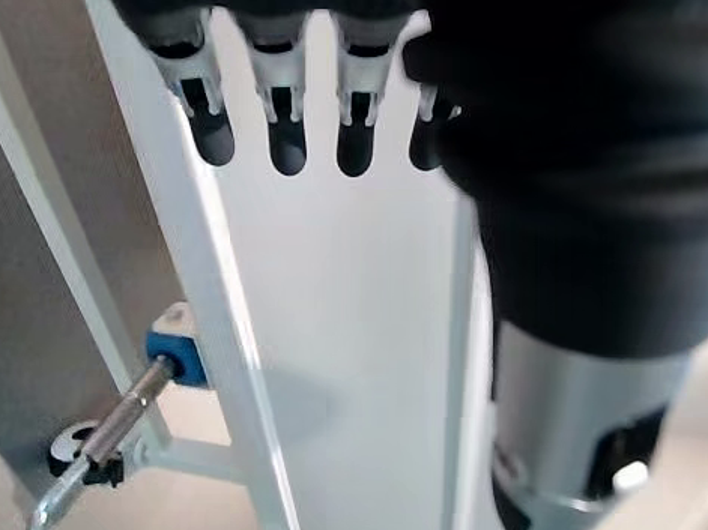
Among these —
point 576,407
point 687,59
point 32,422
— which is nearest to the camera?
point 687,59

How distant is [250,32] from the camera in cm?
13.0

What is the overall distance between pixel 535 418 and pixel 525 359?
0.41 inches

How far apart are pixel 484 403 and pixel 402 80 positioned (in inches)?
5.72

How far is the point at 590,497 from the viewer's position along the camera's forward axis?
7.4cm

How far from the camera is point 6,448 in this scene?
0.522m

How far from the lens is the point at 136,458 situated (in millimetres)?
527

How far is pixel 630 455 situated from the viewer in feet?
0.228

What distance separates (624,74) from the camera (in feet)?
0.160

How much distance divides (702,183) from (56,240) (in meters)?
0.528

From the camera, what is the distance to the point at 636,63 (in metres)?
0.048

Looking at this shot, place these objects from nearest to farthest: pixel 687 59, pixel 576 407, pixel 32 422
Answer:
1. pixel 687 59
2. pixel 576 407
3. pixel 32 422

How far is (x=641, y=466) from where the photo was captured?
0.233ft

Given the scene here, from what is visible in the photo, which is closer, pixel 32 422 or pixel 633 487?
pixel 633 487

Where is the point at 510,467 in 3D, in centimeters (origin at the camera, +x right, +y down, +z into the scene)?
(2.8, 3.6, 8.0)

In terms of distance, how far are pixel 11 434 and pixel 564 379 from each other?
663mm

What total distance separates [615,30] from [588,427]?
0.051 m

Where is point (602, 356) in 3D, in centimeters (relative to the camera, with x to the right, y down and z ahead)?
(3.3, 1.2, 6.3)

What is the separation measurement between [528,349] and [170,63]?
4.21 inches

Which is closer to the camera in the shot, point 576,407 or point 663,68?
point 663,68

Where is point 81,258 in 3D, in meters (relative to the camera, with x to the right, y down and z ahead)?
(-0.280, -0.006, 0.479)

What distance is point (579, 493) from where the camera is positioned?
0.074 metres

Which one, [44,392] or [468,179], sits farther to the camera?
[44,392]
